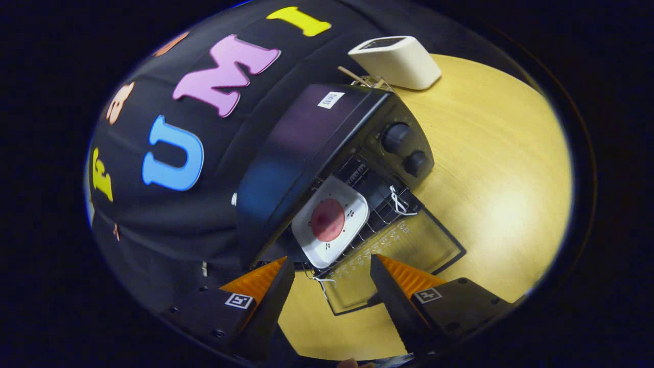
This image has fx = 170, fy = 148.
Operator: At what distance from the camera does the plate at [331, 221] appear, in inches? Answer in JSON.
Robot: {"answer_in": 10.9}
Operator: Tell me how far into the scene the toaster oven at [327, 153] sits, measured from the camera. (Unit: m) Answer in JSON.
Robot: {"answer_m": 0.149}
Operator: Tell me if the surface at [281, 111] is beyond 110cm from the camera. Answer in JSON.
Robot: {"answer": false}
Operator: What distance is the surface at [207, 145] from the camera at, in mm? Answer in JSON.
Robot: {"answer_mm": 500}
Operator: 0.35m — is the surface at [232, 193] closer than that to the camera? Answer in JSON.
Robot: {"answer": false}
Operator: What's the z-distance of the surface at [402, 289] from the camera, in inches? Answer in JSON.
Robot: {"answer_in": 3.2}
